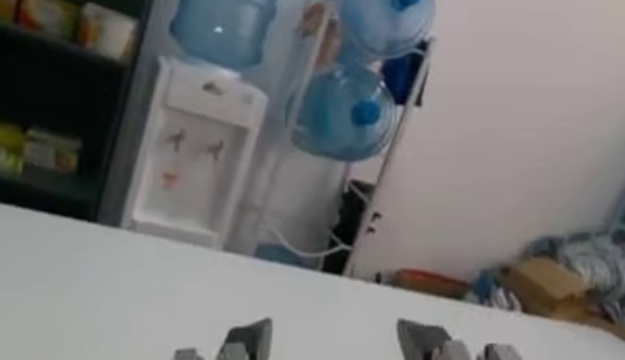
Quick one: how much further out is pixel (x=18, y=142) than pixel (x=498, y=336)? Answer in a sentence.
Behind pixel (x=498, y=336), at a greater camera distance, sits pixel (x=18, y=142), by 96 centimeters.
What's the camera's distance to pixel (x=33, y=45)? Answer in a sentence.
The camera sees pixel (x=33, y=45) at a depth of 160 centimeters.
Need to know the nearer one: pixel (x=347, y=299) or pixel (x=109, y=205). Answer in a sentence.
Looking at pixel (x=347, y=299) and pixel (x=109, y=205), what sits nearer the lens is pixel (x=347, y=299).
